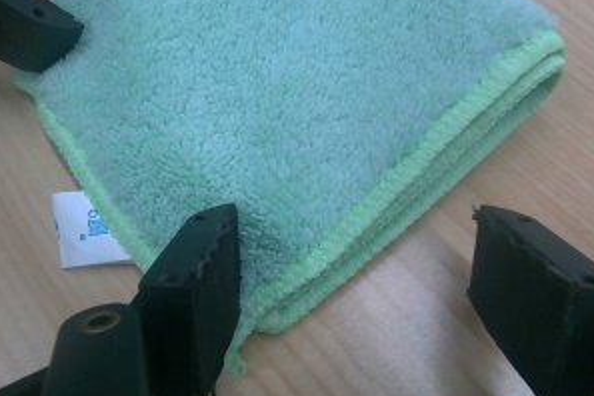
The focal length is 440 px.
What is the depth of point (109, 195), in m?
0.101
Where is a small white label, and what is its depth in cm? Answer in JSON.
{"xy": [85, 231], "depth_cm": 10.0}
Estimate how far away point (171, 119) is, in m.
0.101
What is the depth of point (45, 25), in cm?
12.0
